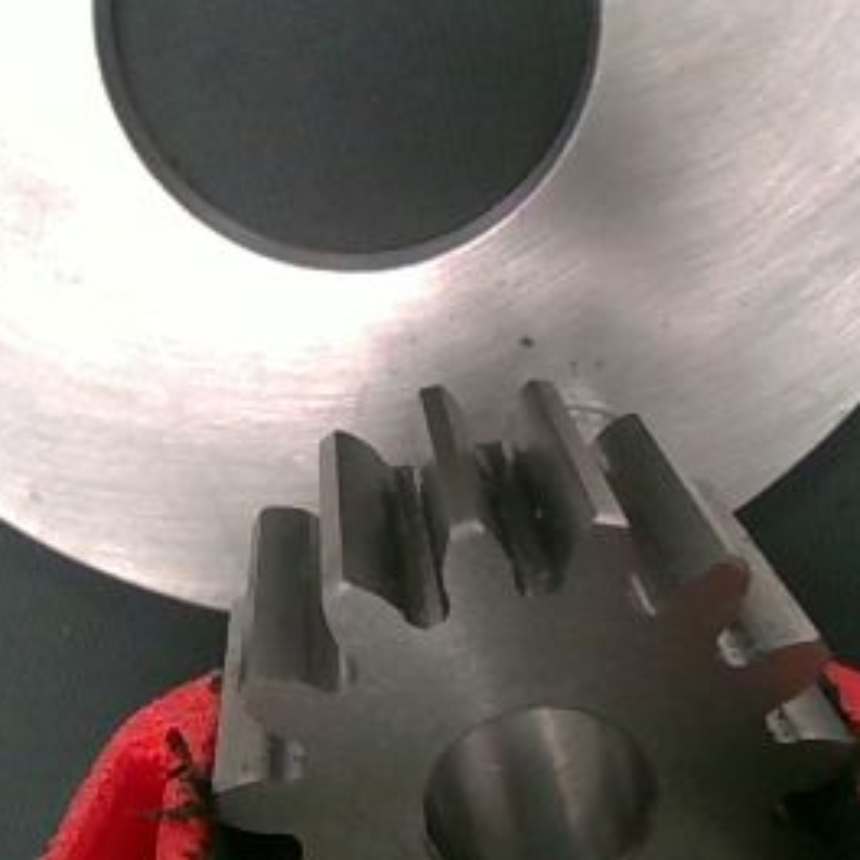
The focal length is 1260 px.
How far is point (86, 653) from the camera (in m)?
0.158
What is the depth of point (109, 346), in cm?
13.7
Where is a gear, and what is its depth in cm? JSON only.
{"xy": [522, 705], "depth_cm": 7.8}
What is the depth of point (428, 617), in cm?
7.7
